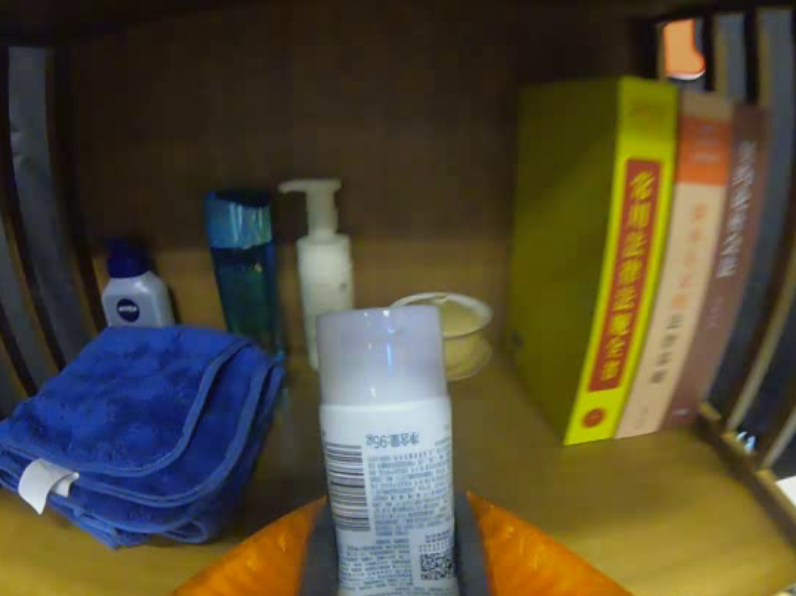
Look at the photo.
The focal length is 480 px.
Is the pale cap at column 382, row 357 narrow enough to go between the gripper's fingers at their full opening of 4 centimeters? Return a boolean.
True
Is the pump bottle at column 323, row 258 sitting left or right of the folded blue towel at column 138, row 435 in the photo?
right
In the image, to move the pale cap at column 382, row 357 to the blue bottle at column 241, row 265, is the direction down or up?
up
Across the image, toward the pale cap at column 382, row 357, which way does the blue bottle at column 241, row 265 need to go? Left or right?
right
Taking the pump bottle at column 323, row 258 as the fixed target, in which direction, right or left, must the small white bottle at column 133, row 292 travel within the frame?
right
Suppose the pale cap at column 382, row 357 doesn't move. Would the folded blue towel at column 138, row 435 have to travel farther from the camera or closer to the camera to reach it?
closer
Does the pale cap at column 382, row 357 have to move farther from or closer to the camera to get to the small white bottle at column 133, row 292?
farther
